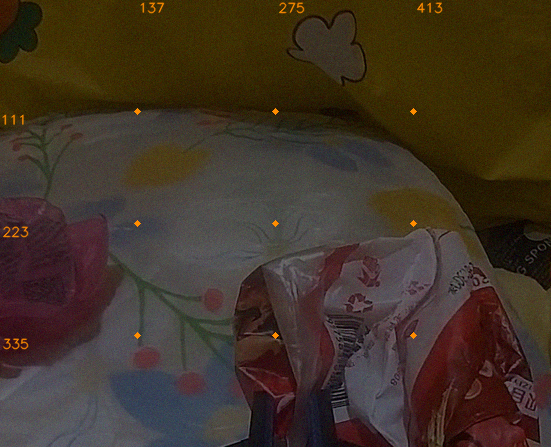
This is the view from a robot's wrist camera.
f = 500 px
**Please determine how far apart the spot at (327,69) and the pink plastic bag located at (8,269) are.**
26.4 centimeters

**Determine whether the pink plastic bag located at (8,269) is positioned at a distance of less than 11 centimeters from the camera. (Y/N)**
N

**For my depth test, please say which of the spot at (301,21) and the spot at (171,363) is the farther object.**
The spot at (301,21)

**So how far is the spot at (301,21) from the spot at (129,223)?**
18.0 centimeters

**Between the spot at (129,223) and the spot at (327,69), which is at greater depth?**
The spot at (327,69)

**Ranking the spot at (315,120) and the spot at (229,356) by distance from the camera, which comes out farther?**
The spot at (315,120)

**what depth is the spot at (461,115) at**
41.1 centimeters

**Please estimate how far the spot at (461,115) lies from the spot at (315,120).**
12.8 centimeters

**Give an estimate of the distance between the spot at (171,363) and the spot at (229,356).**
2.6 centimeters

